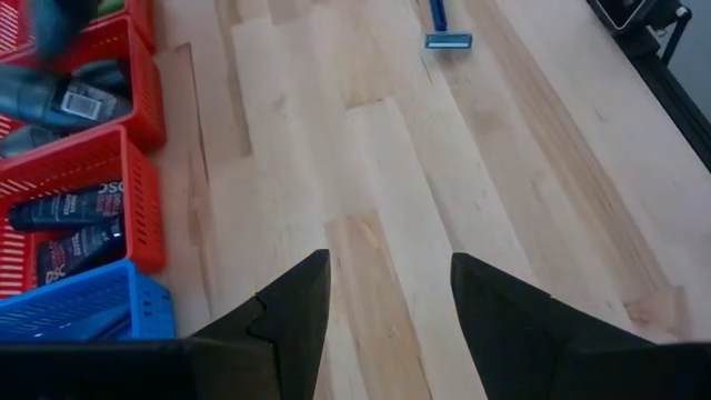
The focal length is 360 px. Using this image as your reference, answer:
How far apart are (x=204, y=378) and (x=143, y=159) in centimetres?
30.5

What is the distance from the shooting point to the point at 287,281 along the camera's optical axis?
0.271 feet

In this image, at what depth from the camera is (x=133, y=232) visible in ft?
0.802

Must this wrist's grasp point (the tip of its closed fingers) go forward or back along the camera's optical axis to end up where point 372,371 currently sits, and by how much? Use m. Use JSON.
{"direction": "forward", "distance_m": 0.133}

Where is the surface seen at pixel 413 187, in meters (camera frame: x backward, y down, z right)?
(-0.283, -0.013, 0.043)

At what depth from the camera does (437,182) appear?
28.1cm

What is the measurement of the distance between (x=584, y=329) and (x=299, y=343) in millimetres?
53

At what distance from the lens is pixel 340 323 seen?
0.256 m

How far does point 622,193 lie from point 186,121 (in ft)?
1.212

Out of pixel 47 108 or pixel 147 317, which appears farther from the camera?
pixel 47 108

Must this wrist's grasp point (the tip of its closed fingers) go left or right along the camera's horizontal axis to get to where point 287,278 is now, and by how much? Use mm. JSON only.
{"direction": "left", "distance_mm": 27}

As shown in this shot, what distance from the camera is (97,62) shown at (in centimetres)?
31.9

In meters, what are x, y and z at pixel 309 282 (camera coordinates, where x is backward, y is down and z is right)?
(-0.082, 0.018, -0.011)

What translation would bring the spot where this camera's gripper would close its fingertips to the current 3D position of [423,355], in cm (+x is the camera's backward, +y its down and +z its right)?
(-13.2, 8.3, 3.4)

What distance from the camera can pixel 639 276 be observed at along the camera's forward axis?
239 mm

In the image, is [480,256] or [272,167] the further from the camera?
[272,167]

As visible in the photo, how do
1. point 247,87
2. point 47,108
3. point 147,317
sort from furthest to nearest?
point 247,87
point 47,108
point 147,317

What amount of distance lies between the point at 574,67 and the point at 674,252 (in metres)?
0.162

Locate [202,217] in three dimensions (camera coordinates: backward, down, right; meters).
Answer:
(-0.300, 0.011, -0.130)

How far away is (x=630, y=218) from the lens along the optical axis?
25.2cm

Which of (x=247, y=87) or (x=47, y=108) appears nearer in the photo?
(x=47, y=108)

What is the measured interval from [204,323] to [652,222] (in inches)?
13.06

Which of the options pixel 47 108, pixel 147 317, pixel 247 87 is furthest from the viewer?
pixel 247 87

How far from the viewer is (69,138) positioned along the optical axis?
274 mm

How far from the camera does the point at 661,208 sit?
25.2 cm

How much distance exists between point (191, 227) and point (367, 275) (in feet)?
0.501

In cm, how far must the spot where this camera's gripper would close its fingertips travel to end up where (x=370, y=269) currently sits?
15.9
